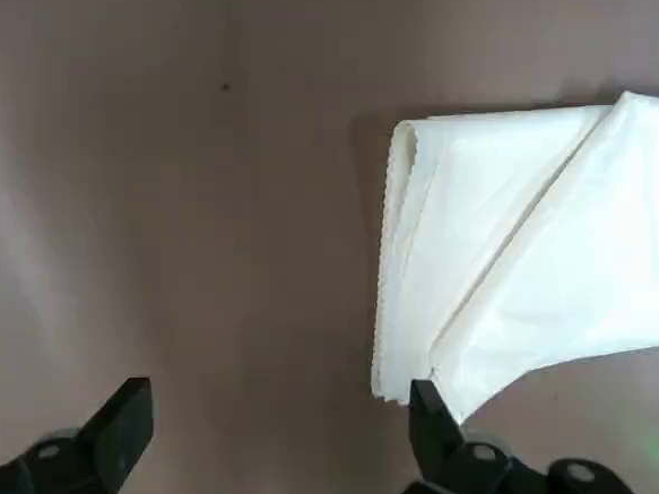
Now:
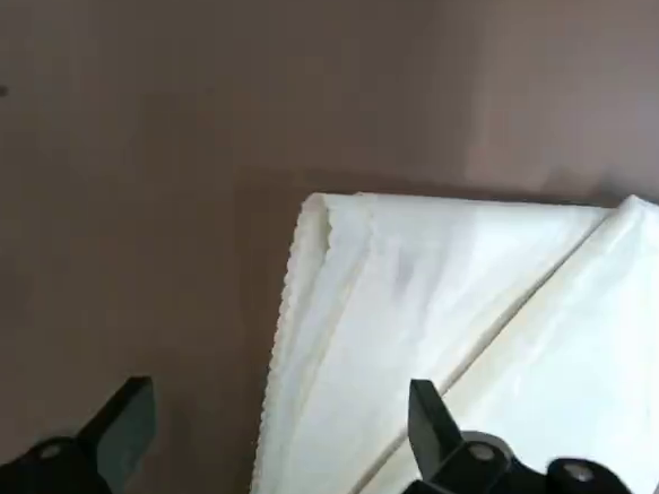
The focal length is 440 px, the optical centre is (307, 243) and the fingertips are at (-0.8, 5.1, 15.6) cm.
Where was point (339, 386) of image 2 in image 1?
[427, 254]
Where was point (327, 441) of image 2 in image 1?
[422, 294]
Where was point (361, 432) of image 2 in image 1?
[444, 286]
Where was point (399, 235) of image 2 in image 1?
[461, 144]
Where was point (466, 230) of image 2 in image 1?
[506, 134]
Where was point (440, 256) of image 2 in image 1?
[489, 155]
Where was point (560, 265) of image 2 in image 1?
[574, 153]
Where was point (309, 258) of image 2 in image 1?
[401, 166]
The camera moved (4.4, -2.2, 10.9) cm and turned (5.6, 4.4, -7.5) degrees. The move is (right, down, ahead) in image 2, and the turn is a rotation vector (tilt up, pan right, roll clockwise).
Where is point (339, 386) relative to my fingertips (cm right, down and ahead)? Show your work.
Match in image 1: (427, 254)
Lens distortion: small
Corrected for the turn = (427, 254) rotated by (-5.6, -4.4, 7.5) degrees = (387, 310)
Parallax in y = 310 - 386 = -76 px
Pixels from centre = 310 - 243 = 67 px
Depth = (focal length * move down - pixels from centre * move ahead) / parallax = (440 * (-2.2) - 67 * 10.9) / (-76) = (-968 - 730.3) / (-76) = -1698.3 / (-76) = 22.3 cm
Right of the camera = (x - centre x) * depth / focal length = (339 - 307) * 22.3 / 440 = 1.6 cm
Down from the camera = (y - centre y) * depth / focal length = (386 - 243) * 22.3 / 440 = 7.2 cm
Offset = (right, down, depth) - fingertips = (1.6, 7.2, 22.3) - (-0.8, 5.1, 15.6) = (2.4, 2.1, 6.7) cm
Would the fingertips close on that exact spot? no
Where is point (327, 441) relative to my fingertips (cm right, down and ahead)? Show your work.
Match in image 1: (422, 294)
Lens distortion: small
Corrected for the turn = (422, 294) rotated by (-5.6, -4.4, 7.5) degrees = (378, 349)
Parallax in y = 349 - 441 = -92 px
Pixels from centre = 349 - 243 = 106 px
Depth = (focal length * move down - pixels from centre * move ahead) / parallax = (440 * (-2.2) - 106 * 10.9) / (-92) = (-968 - 1155.4) / (-92) = -2123.4 / (-92) = 23.1 cm
Right of the camera = (x - centre x) * depth / focal length = (327 - 307) * 23.1 / 440 = 1.1 cm
Down from the camera = (y - centre y) * depth / focal length = (441 - 243) * 23.1 / 440 = 10.4 cm
Offset = (right, down, depth) - fingertips = (1.1, 10.4, 23.1) - (-0.8, 5.1, 15.6) = (1.9, 5.3, 7.5) cm
Would the fingertips close on that exact spot? no
